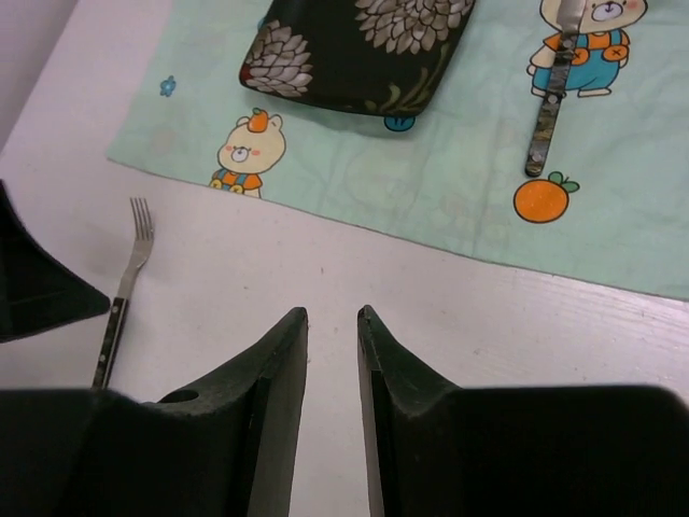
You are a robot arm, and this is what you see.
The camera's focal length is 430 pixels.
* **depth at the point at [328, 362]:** 32.2 centimetres
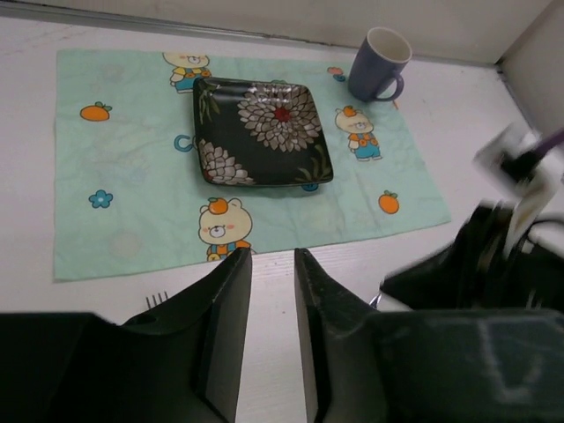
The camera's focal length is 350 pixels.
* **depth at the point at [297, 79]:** 61.0 centimetres
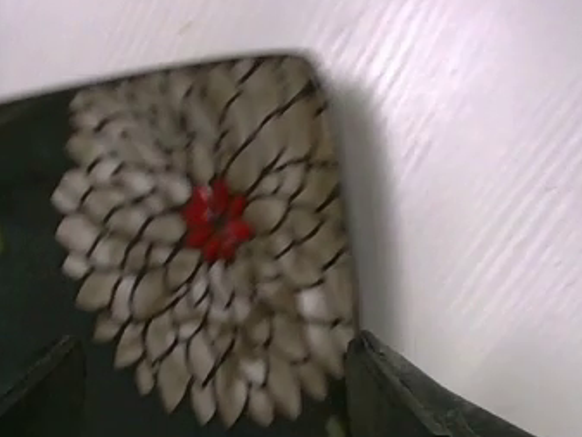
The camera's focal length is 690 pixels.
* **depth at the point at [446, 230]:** 22.3 centimetres
